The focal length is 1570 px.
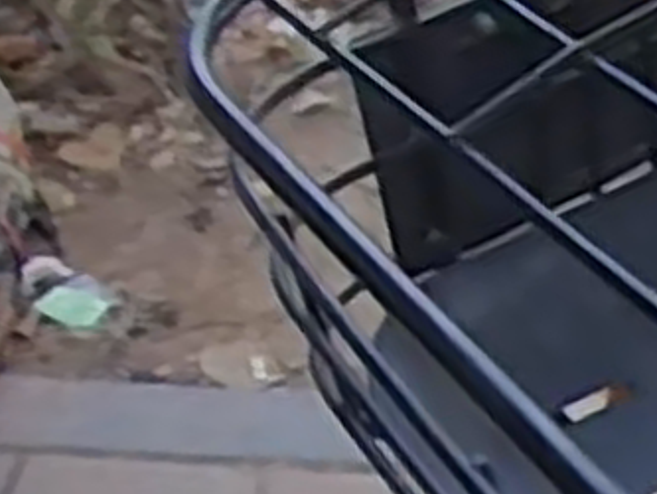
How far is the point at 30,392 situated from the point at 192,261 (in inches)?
9.83

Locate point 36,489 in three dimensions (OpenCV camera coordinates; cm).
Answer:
(-22.8, 18.9, 122.2)

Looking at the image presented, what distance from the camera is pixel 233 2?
16.16 inches

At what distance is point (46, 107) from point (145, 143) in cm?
13.0

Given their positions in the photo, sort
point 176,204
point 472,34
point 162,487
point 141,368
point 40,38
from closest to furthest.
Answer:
point 472,34, point 162,487, point 141,368, point 176,204, point 40,38

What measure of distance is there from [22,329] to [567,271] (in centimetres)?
96.2

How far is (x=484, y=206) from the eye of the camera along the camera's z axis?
0.48m

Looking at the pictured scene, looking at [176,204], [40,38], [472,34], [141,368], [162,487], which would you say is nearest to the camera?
[472,34]

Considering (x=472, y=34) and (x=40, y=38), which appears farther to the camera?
(x=40, y=38)

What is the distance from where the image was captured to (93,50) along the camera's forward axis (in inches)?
67.50

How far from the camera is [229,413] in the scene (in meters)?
1.29

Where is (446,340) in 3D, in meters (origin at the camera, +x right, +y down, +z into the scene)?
(0.021, 0.017, 0.282)

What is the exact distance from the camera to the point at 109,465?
1250 millimetres

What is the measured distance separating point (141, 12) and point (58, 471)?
2.159 ft

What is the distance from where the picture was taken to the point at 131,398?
1.31m

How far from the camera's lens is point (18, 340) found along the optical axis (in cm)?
138.3

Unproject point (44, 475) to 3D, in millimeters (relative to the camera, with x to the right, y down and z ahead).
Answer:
(-225, 180, 1236)

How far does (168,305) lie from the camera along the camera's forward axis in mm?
1444

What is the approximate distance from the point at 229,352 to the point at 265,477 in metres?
0.20

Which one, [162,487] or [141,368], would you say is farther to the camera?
[141,368]

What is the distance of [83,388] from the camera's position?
1334 millimetres

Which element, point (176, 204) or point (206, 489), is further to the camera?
point (176, 204)
